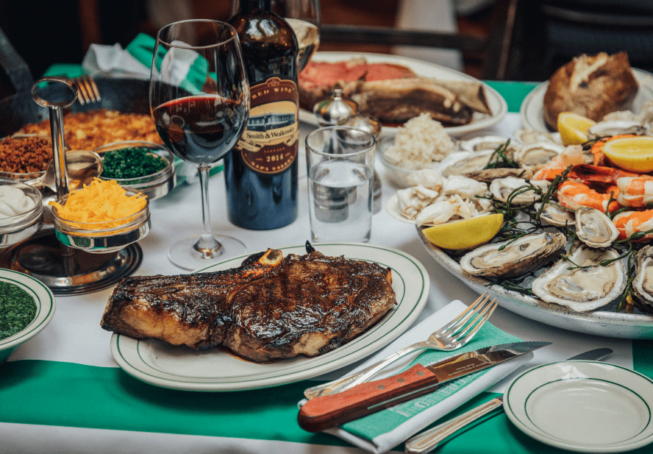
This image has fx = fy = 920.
> Ignoring perspective, which is bigger, the porterhouse steak located at 257,304 or the water glass located at 340,183?
the porterhouse steak
> What's the as-the-crow-flies distance from the dinner fork located at 434,341 to the water glass located at 340,183? Give it in meters.
about 0.228 meters
> Need the closer of the white dinner plate located at 283,371 and the water glass located at 340,183 to the camera.
the white dinner plate
